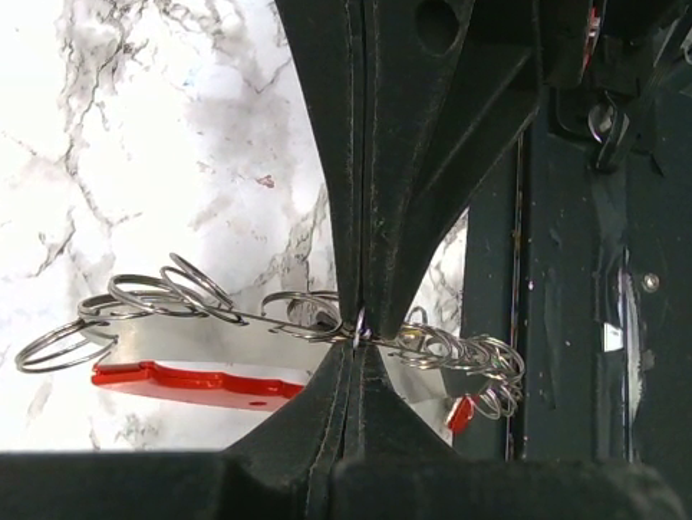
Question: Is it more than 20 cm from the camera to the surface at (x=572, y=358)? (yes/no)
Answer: yes

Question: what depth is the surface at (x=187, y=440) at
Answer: about 24.2 cm

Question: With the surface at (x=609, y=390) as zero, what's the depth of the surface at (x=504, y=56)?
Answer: about -16.0 cm

